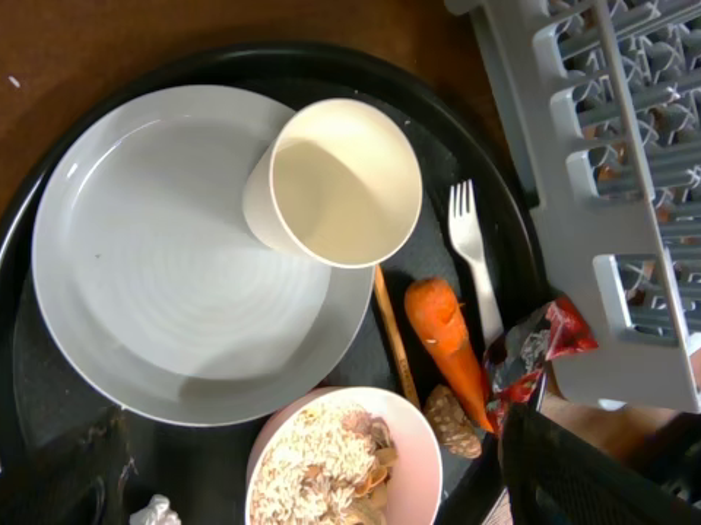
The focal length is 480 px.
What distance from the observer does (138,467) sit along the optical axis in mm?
255

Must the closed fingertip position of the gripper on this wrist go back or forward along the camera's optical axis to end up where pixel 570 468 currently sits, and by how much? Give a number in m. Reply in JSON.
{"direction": "back", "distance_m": 0.022}

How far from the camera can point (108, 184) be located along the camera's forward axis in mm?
245

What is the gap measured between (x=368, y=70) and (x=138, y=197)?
6.29 inches

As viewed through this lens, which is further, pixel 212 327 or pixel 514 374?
pixel 514 374

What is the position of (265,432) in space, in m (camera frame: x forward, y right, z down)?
(0.267, -0.049, 0.097)

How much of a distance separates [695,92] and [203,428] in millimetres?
508

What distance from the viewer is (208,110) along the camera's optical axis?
0.259m

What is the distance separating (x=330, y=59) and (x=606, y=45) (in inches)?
6.09

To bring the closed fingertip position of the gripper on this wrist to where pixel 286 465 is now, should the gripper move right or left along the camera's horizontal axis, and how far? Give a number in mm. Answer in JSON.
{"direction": "left", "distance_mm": 29}

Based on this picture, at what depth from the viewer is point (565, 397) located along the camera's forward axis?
39.2 cm

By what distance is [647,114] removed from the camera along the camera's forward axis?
1.361 feet

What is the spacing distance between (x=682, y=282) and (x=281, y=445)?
39.0 cm

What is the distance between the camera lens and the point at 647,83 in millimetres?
422

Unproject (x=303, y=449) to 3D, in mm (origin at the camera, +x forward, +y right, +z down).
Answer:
(273, -28, 109)

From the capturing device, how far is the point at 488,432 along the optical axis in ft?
1.124

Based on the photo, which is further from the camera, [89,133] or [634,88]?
[634,88]

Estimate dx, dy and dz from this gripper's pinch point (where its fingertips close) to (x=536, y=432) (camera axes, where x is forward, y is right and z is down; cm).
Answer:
(-1.1, 4.0, -0.4)

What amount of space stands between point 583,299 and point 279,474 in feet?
0.783

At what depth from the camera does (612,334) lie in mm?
335

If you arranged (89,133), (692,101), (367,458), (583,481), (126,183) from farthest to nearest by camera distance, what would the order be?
1. (692,101)
2. (367,458)
3. (126,183)
4. (89,133)
5. (583,481)

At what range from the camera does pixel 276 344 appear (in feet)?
0.946

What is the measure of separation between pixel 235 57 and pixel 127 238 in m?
0.117

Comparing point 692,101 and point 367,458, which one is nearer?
point 367,458

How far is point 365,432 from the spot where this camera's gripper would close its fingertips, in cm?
21.9

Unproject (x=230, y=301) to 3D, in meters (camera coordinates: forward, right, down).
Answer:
(0.276, -0.071, 0.023)

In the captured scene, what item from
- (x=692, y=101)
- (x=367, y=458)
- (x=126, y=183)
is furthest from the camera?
(x=692, y=101)
